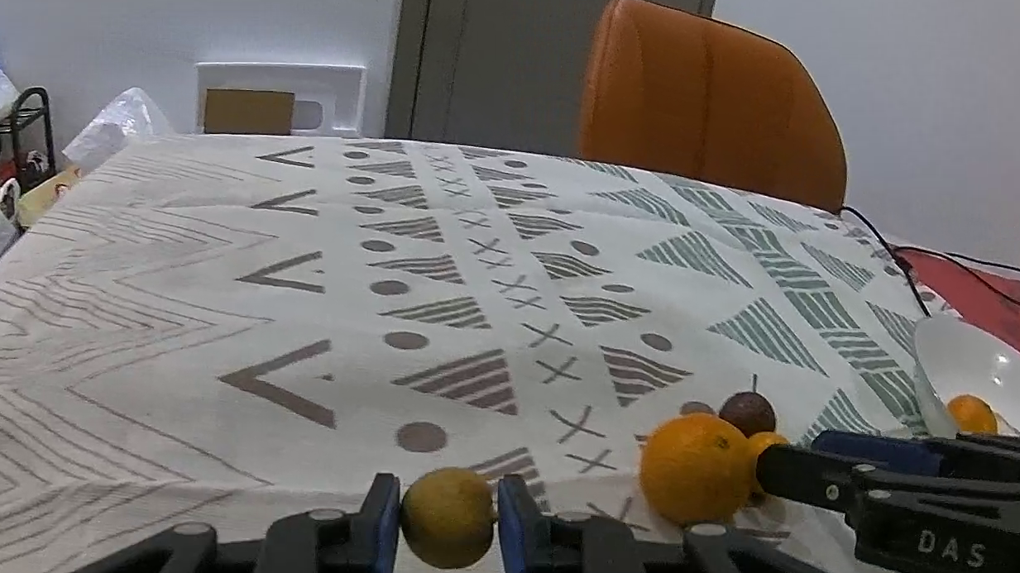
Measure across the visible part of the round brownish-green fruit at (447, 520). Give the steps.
Actual size: about 2.3 cm
Endpoints: (447, 468), (447, 568)
Apparent size = 568 - 468 = 100 px
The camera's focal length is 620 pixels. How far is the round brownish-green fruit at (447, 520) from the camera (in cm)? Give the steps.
Depth = focal length * actual size / apparent size = 620 * 2.3 / 100 = 14.3 cm
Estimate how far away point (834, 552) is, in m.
0.200
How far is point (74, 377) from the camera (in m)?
0.210
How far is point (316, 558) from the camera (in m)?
0.087
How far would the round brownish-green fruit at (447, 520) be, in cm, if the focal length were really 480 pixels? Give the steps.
Depth = focal length * actual size / apparent size = 480 * 2.3 / 100 = 11.0 cm
